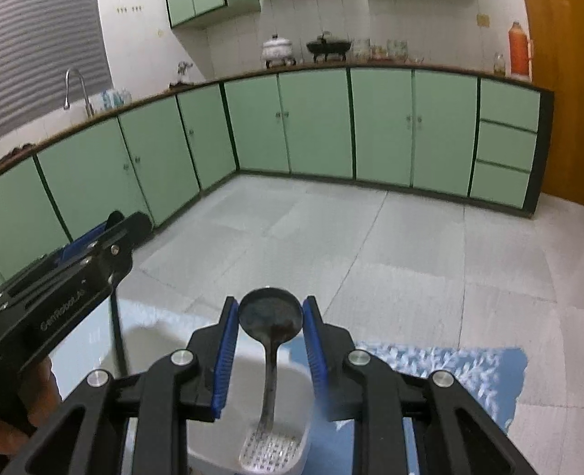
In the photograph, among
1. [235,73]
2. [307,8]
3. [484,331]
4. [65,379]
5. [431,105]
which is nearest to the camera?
[65,379]

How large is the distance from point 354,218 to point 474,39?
153.3 centimetres

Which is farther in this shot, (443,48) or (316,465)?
(443,48)

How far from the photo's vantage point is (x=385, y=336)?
86.2 centimetres

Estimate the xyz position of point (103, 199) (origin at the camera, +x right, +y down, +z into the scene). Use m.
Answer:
(-0.969, -0.198, 1.210)

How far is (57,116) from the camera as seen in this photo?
120.4 cm

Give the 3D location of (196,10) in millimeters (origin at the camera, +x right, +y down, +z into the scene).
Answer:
(-701, -1766, 1557)

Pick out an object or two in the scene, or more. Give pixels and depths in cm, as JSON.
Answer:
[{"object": "white utensil holder", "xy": [270, 455], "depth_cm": 18.7}, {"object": "dark ladle-like spoon", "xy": [270, 318], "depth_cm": 11.5}, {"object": "blue patterned mat", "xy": [488, 381], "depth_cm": 21.6}]

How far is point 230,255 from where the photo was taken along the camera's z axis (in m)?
1.323

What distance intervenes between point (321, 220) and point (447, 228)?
0.683 m

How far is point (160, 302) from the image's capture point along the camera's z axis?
109.6cm

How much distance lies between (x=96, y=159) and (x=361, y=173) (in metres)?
1.526

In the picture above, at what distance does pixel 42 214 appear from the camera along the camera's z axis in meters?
0.935

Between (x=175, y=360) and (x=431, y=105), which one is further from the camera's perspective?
(x=431, y=105)

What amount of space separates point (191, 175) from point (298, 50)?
1.304 metres

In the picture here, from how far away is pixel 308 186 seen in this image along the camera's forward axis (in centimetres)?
185.3

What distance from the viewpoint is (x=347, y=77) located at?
1385 millimetres

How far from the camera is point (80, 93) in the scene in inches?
50.99
